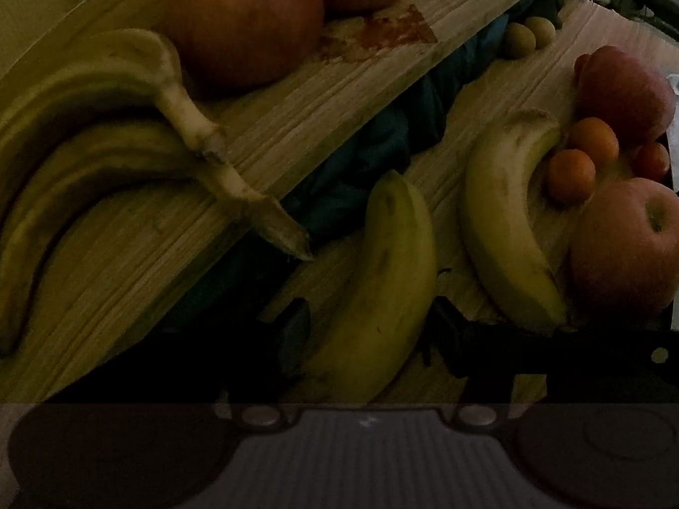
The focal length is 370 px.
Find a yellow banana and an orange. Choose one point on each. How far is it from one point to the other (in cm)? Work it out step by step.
Yellow banana: pixel (373, 330), depth ≈ 13.7 cm
Orange: pixel (592, 135), depth ≈ 17.2 cm
Offset in the image plane ≈ 15.0 cm
Depth offset = 17.2 - 13.7 = 3.5 cm
Straight-line distance = √(offset in the image plane² + depth offset²) = √(15.0² + 3.5²) = 15.4 cm
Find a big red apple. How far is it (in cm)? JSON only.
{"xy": [633, 238], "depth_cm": 12.1}
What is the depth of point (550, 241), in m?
0.176
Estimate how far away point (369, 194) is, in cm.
18.2
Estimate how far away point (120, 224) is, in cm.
12.3
